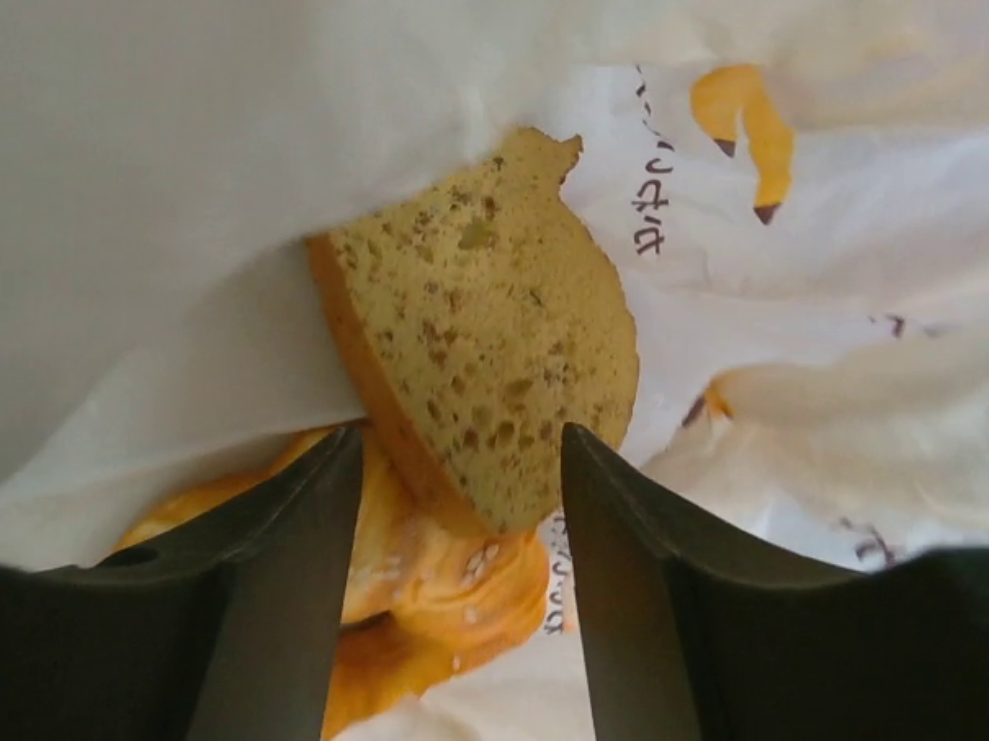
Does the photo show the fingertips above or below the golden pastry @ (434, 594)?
above
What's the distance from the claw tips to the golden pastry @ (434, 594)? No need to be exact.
2 in
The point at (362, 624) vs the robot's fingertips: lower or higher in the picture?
lower
